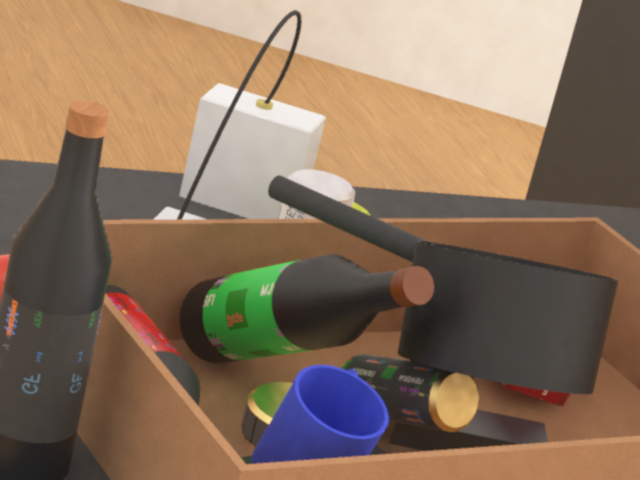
What distance is there between point (x=403, y=50) and the bottle at pixel (x=293, y=307)? [meters] Reply in plain English.
Roughly 3.16 m in a straight line.
If I'm looking through this camera, how far away is the bottle at pixel (x=293, y=307)? [meters] Reply in plain English.
That's 1.69 m.
Could you estimate how far the mug at pixel (x=334, y=408) is from the camera? [meters] Reply in plain English.
About 1.63 m.
Please tell me whether point (x=403, y=50) or the pot at pixel (x=485, y=305) is farther from the camera. Reply in plain English.
Point (x=403, y=50) is more distant.
Need the closer of point (x=291, y=244) and point (x=106, y=276) to the camera. Reply in plain English.
I'd say point (x=106, y=276).
Which one is closer to the lens, the can at pixel (x=419, y=391) or point (x=639, y=341), in this image? Reply in plain English.
The can at pixel (x=419, y=391), by the look of it.
